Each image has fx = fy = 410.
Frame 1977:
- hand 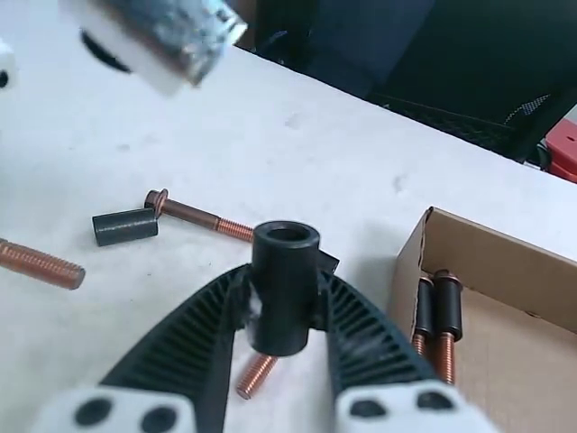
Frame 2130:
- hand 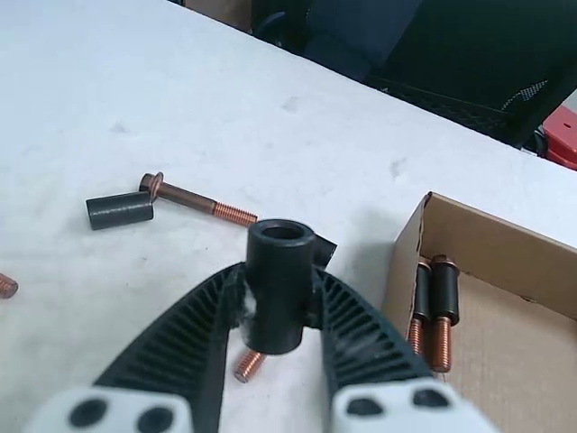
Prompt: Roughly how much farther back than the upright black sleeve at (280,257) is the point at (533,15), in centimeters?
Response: 40.5 cm

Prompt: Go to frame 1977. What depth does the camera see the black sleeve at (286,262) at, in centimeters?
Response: 11.6 cm

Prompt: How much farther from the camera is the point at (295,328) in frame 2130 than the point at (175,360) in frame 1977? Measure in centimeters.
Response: 3.9 cm

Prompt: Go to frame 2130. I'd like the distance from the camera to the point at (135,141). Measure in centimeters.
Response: 29.0 cm

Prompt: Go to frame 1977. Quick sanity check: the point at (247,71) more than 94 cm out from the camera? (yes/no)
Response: No

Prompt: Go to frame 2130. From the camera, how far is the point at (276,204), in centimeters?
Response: 27.9 cm

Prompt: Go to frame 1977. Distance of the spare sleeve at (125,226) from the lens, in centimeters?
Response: 23.6 cm

